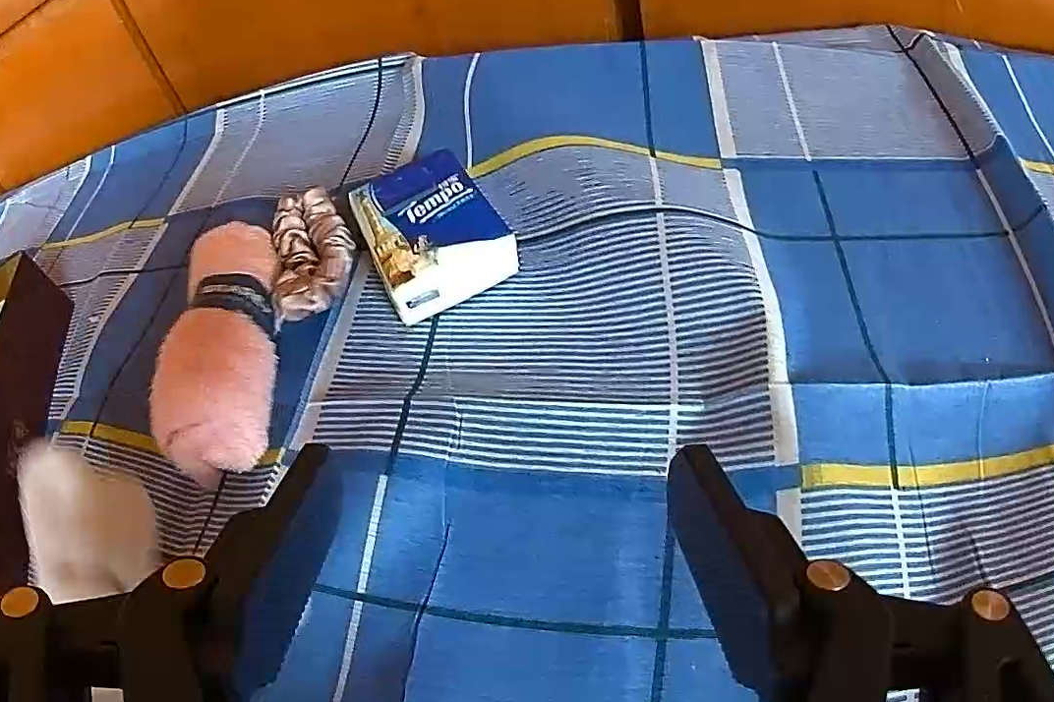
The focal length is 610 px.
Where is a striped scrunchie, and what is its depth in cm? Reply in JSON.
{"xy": [312, 253], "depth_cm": 25.3}
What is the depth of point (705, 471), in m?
0.10
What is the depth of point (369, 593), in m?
0.17
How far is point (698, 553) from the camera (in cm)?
9.0
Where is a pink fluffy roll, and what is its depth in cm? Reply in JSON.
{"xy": [218, 380], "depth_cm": 19.4}
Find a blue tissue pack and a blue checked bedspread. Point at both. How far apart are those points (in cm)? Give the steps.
Blue tissue pack: pixel (435, 233), depth: about 23.3 cm
Blue checked bedspread: pixel (911, 341), depth: about 18.4 cm
Offset across the image: about 18.0 cm
Depth offset = 23.3 - 18.4 = 4.9 cm
Distance = sqrt(offset across the image^2 + depth offset^2) = sqrt(18.0^2 + 4.9^2) = 18.7 cm
